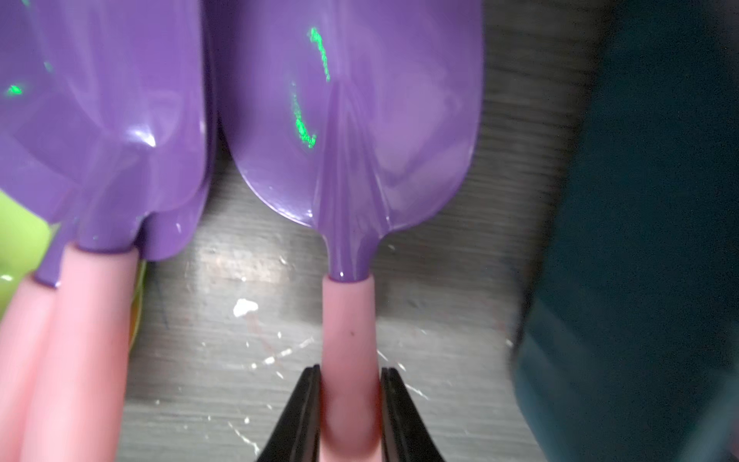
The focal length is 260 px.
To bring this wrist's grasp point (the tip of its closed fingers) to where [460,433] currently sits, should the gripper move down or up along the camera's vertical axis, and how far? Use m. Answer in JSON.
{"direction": "down", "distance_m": 0.050}

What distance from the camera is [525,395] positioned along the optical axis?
0.108 meters

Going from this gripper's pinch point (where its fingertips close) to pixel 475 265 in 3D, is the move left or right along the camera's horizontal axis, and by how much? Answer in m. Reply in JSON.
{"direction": "right", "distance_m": 0.049}

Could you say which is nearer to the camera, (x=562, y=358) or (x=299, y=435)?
(x=299, y=435)

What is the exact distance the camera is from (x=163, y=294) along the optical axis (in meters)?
0.108

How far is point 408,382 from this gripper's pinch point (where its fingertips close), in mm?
45

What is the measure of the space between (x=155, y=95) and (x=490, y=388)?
17.1 cm

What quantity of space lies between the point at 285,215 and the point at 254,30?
47 millimetres

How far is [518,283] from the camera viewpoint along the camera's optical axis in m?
0.112

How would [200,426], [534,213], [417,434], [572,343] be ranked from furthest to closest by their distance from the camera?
1. [200,426]
2. [534,213]
3. [572,343]
4. [417,434]

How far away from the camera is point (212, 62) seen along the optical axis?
0.068m

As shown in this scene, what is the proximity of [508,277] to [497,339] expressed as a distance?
3.0cm

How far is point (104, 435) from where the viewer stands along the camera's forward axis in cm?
8.0

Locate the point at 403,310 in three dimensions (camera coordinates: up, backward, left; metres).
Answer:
(-0.032, -0.115, -0.021)

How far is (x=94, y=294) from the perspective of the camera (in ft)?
0.252

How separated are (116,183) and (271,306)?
0.215 ft

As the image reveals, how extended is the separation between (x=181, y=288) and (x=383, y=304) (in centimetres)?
8.5

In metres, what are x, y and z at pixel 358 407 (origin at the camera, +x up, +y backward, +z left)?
(-0.049, -0.078, -0.001)

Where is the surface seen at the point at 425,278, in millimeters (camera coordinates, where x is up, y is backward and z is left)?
(-18, -111, -29)

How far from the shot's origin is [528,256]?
4.28 inches

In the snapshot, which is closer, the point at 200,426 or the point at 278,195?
the point at 278,195

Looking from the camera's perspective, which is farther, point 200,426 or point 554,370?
point 200,426

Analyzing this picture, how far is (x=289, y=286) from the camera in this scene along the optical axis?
0.359 ft

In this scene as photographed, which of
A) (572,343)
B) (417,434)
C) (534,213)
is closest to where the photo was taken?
(417,434)

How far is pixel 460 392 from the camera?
0.130 metres

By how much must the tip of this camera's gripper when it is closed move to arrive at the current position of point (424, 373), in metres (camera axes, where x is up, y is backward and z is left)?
(-0.013, -0.031, -0.032)

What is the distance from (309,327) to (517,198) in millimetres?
100
